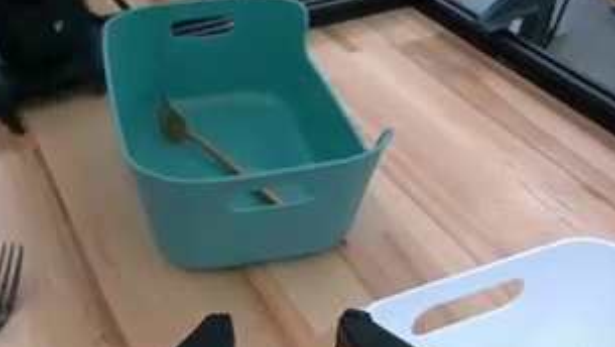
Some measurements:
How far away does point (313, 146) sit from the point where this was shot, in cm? ~46 centimetres.
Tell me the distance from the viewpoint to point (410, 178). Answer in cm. ~46 centimetres.
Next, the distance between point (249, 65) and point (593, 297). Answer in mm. ~297 millimetres.
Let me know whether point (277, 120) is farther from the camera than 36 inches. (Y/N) N.
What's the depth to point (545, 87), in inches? ~22 inches.
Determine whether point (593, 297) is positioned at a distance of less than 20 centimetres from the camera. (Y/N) N.
